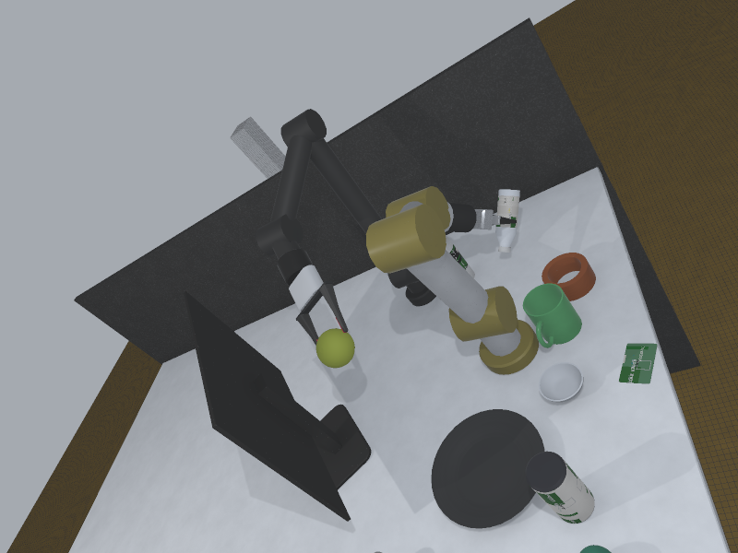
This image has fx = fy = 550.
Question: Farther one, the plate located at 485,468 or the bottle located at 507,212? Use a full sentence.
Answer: Comparing the bottle located at 507,212 and the plate located at 485,468, the more distant object is the bottle.

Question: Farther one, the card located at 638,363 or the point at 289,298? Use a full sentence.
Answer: Comparing the point at 289,298 and the card located at 638,363, the more distant object is the point at 289,298.

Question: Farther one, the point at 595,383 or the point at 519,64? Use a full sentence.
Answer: Comparing the point at 519,64 and the point at 595,383, the more distant object is the point at 519,64.

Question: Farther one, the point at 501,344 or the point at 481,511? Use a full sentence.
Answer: Comparing the point at 481,511 and the point at 501,344, the more distant object is the point at 501,344.

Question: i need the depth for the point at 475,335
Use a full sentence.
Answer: The camera is separated from the point at 475,335 by 1.121m.

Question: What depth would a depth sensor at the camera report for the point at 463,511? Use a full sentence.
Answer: The depth at the point at 463,511 is 1.001m.

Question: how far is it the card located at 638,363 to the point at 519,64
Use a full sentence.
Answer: The vector from the card located at 638,363 to the point at 519,64 has a length of 0.735m.

